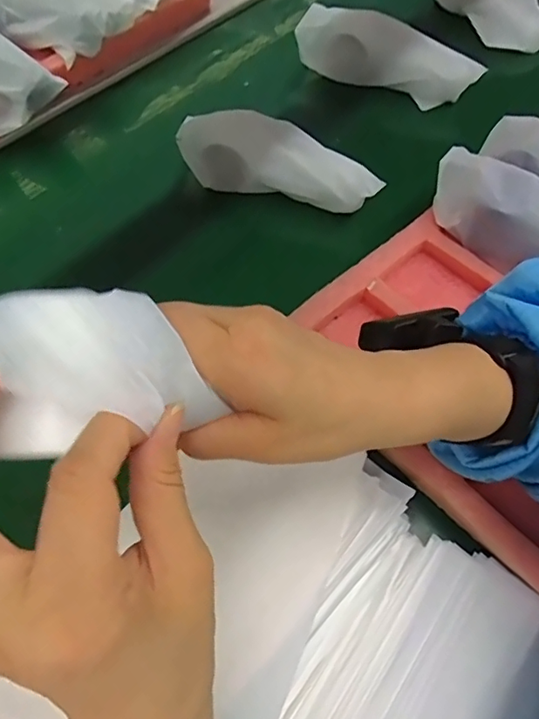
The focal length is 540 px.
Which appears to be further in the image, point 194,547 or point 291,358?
point 291,358

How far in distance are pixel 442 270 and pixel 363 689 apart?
0.329 m

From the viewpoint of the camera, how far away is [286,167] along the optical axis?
0.499m

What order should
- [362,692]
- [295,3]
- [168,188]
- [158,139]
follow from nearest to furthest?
1. [362,692]
2. [168,188]
3. [158,139]
4. [295,3]

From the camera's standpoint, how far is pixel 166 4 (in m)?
0.641

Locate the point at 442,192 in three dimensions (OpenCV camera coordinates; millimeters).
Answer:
(148, -142, 460)

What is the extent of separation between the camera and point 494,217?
0.441 m

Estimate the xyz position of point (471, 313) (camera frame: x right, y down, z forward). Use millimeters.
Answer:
(131, -30, 351)

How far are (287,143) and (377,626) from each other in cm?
40.4

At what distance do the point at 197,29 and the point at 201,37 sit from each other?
1.57 inches

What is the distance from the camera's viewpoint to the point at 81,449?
16.2 cm

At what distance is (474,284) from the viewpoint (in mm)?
461

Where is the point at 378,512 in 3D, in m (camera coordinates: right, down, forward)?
(0.071, 0.099, 0.348)

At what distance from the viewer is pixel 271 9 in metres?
0.794

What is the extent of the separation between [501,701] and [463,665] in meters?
0.028

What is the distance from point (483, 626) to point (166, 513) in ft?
0.875

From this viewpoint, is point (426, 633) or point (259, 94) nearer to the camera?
point (426, 633)

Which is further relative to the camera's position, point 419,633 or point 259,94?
point 259,94

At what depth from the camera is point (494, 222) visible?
443 mm

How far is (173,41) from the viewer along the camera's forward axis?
676mm

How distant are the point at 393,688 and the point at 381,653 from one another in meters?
0.020

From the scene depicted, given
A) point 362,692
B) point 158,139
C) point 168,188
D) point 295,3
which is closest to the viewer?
point 362,692

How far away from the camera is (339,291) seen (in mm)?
438
